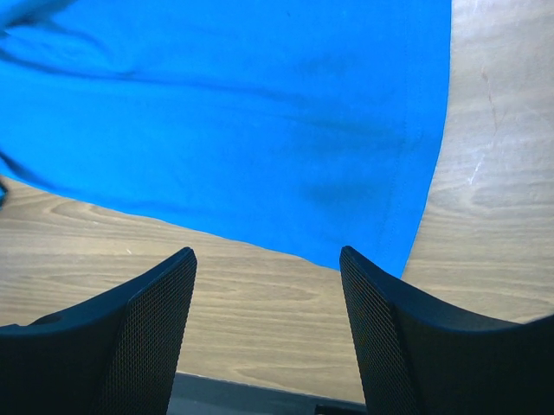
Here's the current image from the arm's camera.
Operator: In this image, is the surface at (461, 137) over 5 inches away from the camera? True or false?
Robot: true
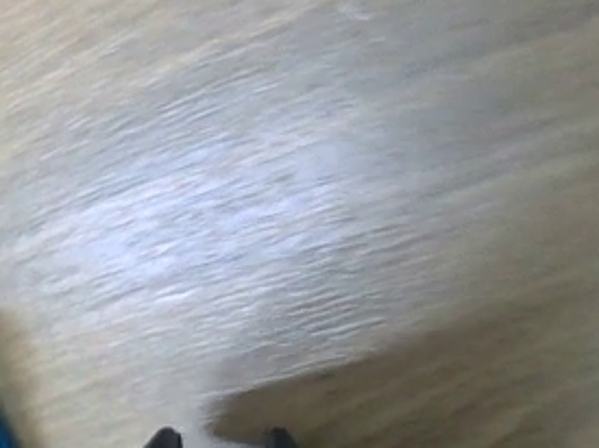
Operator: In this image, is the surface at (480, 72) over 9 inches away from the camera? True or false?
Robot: false
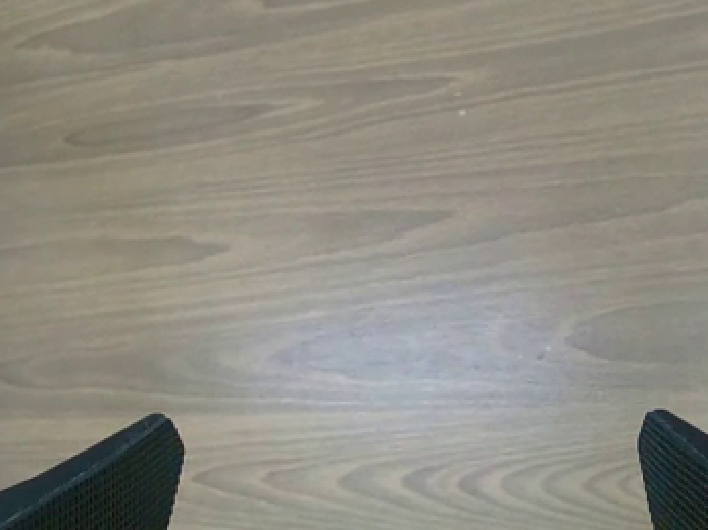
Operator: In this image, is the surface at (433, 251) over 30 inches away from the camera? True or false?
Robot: false
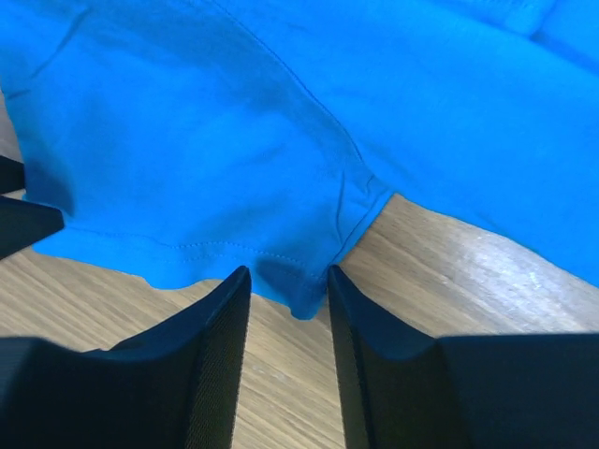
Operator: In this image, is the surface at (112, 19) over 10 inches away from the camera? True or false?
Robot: false
